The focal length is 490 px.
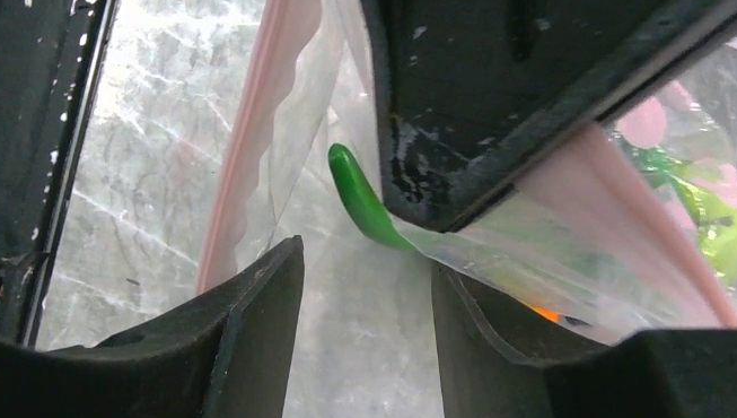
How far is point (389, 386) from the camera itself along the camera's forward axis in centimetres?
28.4

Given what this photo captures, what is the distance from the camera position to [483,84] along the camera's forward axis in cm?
6.0

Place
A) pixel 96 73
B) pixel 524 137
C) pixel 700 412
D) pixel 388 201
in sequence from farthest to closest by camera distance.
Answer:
1. pixel 96 73
2. pixel 388 201
3. pixel 524 137
4. pixel 700 412

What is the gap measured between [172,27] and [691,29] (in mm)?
267

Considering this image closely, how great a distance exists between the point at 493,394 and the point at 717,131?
0.382m

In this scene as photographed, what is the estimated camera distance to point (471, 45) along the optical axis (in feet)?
0.195

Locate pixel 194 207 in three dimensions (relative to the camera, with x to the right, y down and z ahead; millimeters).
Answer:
(-92, -1, 260)

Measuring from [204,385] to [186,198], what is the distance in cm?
20.4

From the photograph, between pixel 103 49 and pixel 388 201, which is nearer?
pixel 388 201

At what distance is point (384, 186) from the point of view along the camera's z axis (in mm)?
83

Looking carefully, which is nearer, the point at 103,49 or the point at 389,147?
the point at 389,147

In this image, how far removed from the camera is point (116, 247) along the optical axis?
0.822 ft

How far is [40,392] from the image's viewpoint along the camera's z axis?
1.67 inches

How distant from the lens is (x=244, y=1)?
0.270m

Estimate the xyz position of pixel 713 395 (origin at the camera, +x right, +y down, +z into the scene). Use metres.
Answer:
(0.022, 0.012, 0.031)

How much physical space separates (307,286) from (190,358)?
0.681ft

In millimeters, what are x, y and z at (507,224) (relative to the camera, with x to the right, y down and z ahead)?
(24, 3, 85)

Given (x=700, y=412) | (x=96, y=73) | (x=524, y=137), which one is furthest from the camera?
(x=96, y=73)

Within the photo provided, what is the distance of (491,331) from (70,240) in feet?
0.771

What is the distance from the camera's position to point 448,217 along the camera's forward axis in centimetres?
7.6

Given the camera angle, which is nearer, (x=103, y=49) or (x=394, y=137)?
(x=394, y=137)

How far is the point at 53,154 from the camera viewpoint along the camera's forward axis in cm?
24.4

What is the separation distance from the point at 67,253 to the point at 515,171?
0.249 meters
